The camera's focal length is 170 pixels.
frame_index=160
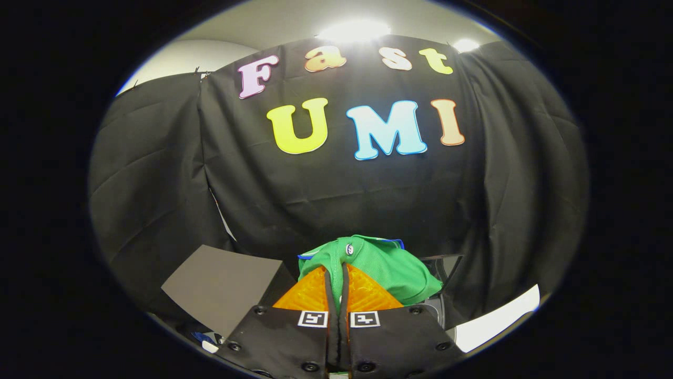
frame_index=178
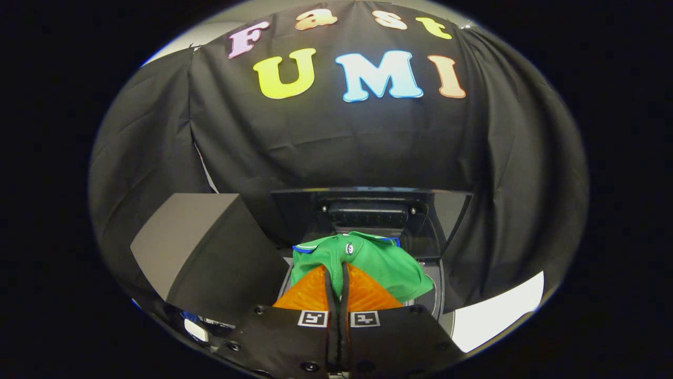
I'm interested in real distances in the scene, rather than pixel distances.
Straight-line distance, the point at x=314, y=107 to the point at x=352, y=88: 19 cm.
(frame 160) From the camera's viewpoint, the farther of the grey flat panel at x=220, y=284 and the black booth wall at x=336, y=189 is the black booth wall.
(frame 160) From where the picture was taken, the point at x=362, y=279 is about 11 cm away.
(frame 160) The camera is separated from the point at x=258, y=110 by 73 cm.
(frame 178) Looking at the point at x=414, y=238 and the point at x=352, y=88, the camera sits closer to the point at x=414, y=238.
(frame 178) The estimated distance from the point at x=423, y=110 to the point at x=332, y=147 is 47 cm.
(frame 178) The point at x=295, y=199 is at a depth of 31 cm.
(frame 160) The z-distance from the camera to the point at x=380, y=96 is 69 cm.
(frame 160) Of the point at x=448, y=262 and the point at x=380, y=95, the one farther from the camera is the point at x=380, y=95.
